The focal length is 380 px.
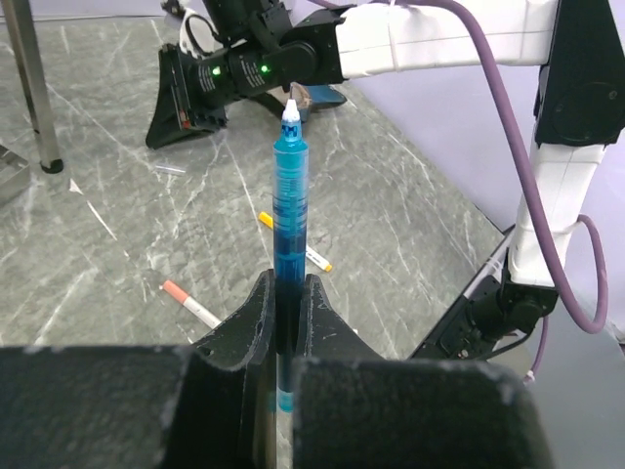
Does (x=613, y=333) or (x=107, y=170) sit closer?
(x=107, y=170)

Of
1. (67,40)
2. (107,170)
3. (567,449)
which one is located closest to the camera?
(107,170)

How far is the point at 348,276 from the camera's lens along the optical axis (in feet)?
1.770

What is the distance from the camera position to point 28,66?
13.42 inches

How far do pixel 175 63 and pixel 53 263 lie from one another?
255mm

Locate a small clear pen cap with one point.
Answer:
[171,169]

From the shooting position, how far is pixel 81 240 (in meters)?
0.418

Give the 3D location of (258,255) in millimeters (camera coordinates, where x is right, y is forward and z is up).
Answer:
(-69, 499, -24)

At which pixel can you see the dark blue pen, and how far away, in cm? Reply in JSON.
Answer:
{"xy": [289, 195], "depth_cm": 10.1}

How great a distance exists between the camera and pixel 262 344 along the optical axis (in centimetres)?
8.1

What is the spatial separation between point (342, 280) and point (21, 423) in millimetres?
508

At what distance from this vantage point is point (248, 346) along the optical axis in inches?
3.10

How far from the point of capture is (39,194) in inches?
16.78

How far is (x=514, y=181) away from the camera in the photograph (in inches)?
29.41

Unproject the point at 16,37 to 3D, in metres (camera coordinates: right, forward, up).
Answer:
(-0.248, 0.319, 0.168)

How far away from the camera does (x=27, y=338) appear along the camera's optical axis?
0.350m

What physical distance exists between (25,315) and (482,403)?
0.440 meters

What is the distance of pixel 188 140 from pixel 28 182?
208 mm

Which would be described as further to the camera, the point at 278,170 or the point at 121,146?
the point at 121,146
